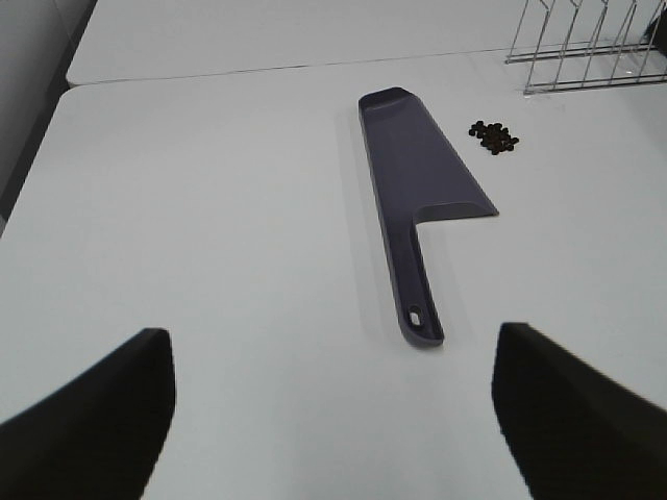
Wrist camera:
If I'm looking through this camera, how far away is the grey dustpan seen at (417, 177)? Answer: approximately 54.0 cm
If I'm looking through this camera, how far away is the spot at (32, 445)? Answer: approximately 7.2 cm
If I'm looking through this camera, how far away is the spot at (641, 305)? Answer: approximately 42.4 cm
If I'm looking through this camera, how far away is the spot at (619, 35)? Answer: approximately 72.3 cm
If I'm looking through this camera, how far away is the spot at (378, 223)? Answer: approximately 50.1 cm
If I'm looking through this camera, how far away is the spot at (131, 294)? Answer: approximately 45.4 cm
